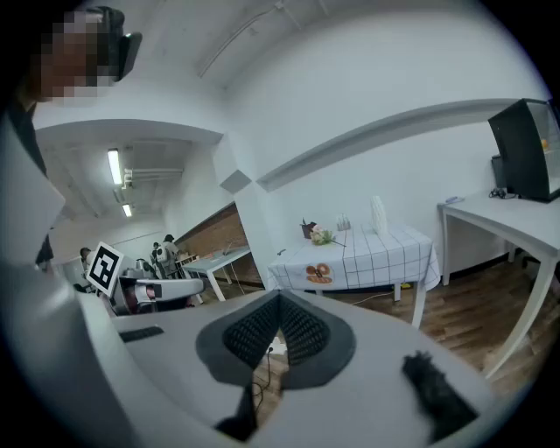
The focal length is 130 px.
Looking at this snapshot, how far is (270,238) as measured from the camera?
141.6 cm

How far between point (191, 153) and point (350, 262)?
3.245m

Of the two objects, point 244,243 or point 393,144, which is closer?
point 393,144

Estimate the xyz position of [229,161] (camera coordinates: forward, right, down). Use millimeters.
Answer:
(1316, -562, -679)

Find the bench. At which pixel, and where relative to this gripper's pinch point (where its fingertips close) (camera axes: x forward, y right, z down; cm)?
[376, 255], offset (34.7, 39.2, 7.5)

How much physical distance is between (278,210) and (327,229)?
58.9cm

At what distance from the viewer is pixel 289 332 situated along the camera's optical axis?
0.087 m

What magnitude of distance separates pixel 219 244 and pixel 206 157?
1661mm

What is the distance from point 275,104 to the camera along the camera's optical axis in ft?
3.514

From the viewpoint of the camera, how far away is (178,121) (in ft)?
2.900

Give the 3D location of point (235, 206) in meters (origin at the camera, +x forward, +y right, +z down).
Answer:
(1.983, -0.703, -0.254)

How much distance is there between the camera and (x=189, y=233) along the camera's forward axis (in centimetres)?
336.7

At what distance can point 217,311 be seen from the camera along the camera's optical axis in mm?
68

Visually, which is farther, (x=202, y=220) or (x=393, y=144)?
(x=202, y=220)

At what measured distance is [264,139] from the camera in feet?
4.029

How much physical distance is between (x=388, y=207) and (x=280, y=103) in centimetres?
138.6

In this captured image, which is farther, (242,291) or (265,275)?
(242,291)

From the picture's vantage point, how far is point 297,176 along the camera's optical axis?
128.5 centimetres
